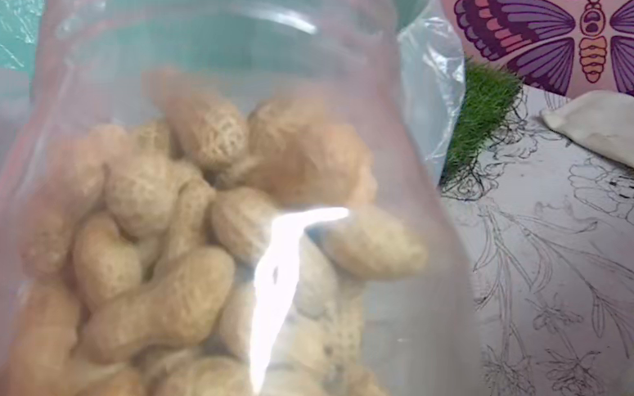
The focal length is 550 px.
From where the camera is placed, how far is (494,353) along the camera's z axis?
452 millimetres

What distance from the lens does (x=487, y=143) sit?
681 millimetres

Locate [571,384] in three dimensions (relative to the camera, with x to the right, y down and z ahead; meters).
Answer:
(0.172, 0.125, 0.438)

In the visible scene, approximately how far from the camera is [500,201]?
0.60 metres

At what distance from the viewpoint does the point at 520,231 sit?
0.56 meters

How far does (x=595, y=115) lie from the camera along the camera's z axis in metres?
0.72

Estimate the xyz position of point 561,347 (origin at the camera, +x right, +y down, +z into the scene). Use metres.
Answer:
(0.175, 0.106, 0.463)

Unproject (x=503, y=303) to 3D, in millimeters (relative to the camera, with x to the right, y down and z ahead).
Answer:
(144, 81, 493)

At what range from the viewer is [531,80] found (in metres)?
0.83

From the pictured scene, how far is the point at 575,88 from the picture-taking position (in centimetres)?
80.2

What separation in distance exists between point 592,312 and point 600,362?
47 mm

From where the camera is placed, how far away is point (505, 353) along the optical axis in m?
0.45

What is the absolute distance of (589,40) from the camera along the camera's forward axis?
76.7cm
